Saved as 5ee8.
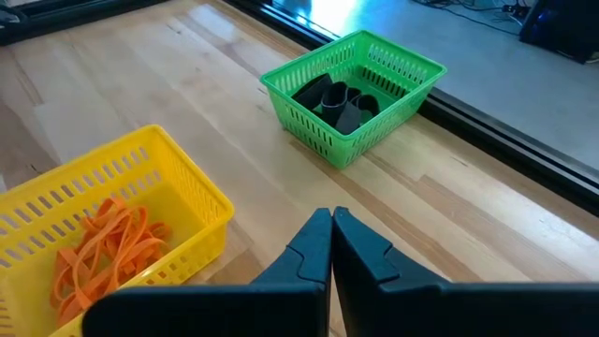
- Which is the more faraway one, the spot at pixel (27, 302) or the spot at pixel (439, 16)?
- The spot at pixel (439, 16)
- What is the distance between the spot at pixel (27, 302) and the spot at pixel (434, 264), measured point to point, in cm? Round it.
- 29 centimetres
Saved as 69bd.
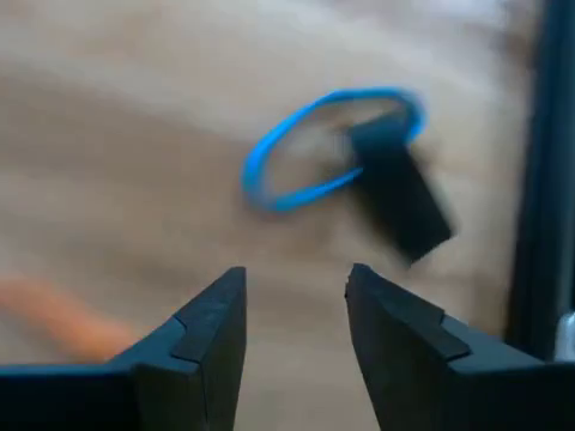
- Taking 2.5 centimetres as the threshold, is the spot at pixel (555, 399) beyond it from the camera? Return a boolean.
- True
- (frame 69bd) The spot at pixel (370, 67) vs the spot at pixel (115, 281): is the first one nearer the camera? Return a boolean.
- False
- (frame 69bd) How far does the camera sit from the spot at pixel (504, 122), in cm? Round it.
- 18 centimetres
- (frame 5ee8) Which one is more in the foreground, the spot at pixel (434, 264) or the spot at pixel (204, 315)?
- The spot at pixel (204, 315)
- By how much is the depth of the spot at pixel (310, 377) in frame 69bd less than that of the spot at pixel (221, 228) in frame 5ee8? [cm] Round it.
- 6 centimetres
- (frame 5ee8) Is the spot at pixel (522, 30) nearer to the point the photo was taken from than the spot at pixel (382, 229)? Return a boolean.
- False
